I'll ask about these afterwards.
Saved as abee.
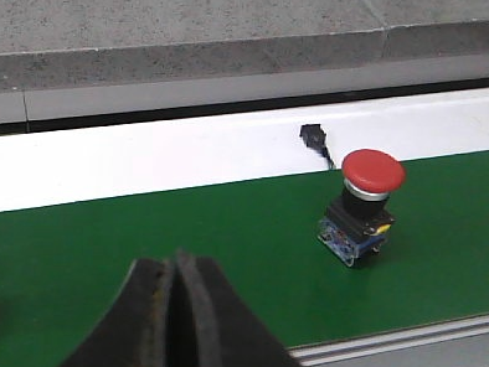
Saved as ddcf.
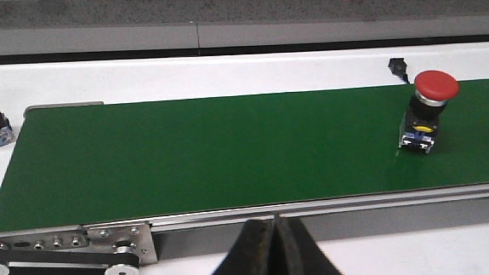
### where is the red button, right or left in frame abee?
right

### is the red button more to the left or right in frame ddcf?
right

